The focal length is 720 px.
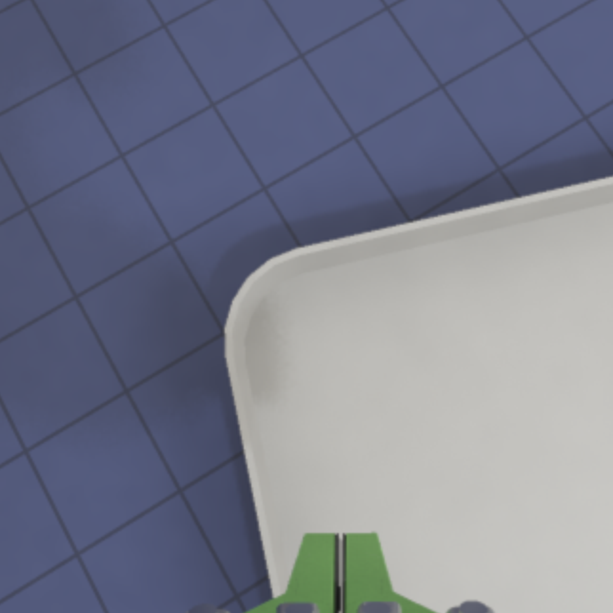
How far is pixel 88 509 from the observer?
0.785 feet

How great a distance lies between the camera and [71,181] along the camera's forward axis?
25.8 cm

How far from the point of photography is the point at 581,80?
0.253 m

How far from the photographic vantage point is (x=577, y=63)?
25.4 cm

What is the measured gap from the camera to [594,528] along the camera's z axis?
225 millimetres

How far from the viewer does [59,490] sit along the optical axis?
0.241 metres

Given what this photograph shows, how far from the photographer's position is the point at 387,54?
0.259 m

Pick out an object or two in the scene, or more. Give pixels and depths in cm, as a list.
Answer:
- tray [600,448]: 22.9 cm

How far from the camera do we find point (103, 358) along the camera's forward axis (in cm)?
24.7
